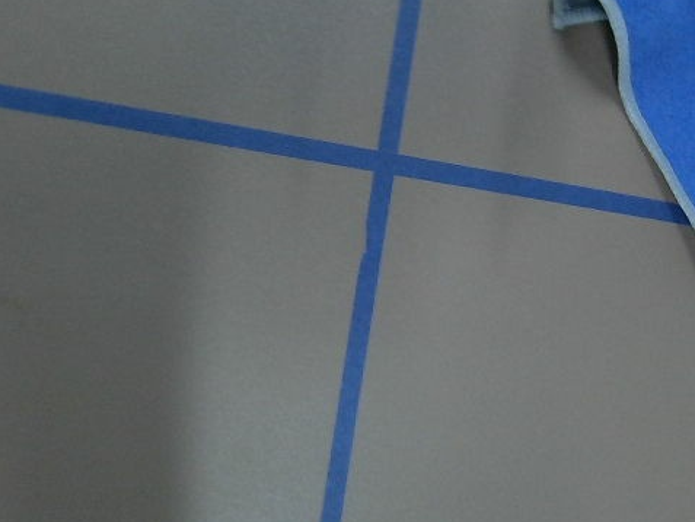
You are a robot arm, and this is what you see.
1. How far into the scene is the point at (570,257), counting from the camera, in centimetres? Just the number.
33.2
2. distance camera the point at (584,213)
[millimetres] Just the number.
331
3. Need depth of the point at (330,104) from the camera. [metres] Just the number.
0.321
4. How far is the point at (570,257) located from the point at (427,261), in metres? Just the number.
0.073
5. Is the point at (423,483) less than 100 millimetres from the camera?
No
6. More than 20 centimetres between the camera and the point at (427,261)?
Yes
